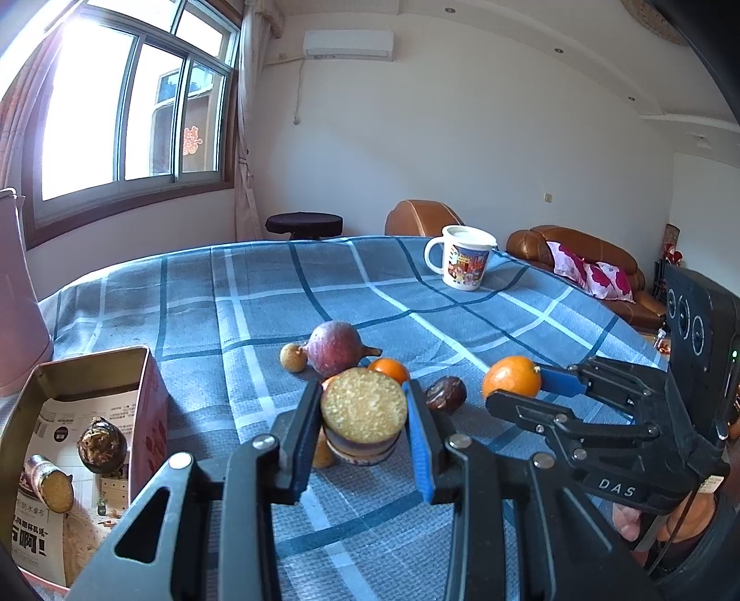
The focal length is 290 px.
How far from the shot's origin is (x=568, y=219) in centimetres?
229.9

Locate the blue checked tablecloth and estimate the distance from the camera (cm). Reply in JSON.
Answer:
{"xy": [259, 323], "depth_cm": 31.2}

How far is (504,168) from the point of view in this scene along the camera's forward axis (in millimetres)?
2135

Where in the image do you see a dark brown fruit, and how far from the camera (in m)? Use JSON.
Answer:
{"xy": [445, 393], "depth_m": 0.199}

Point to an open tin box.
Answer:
[88,375]

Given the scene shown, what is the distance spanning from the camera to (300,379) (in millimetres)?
243

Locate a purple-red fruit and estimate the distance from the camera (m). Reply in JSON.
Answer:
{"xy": [333, 348], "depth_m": 0.225}

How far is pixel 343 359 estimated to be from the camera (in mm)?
227

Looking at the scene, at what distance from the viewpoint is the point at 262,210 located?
7.755 ft

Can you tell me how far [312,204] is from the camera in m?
2.369

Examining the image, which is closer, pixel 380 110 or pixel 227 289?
pixel 227 289

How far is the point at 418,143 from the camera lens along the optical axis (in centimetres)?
209.7

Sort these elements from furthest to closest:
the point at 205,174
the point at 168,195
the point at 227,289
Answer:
the point at 205,174 > the point at 168,195 > the point at 227,289

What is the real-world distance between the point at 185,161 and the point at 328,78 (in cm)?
142.2

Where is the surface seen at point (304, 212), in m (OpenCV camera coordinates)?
(-0.521, -0.938, 2.395)

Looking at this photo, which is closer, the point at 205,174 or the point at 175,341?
the point at 175,341

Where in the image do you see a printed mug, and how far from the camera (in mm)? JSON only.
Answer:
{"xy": [464, 262], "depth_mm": 452}

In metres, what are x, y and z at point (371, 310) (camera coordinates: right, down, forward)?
(0.013, -0.007, 0.372)

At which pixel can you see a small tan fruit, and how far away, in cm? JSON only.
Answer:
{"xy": [293, 357], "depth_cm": 24.5}

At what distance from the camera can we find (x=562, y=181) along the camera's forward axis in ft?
6.970

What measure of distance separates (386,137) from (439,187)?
0.643 m

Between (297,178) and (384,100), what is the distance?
105.4 centimetres

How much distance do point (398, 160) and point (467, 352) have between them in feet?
7.733
